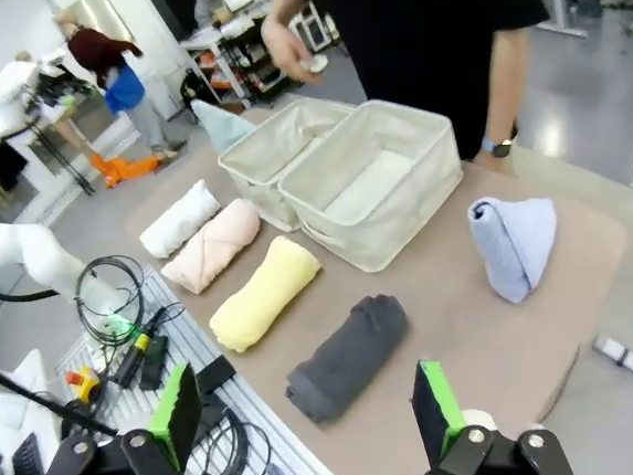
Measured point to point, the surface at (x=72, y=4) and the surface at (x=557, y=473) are 14.8 ft apart.
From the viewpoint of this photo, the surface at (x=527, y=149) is 6.3 ft away.
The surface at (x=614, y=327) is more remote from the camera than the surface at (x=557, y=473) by 3.7 ft.
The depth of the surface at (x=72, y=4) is 9.8 ft.
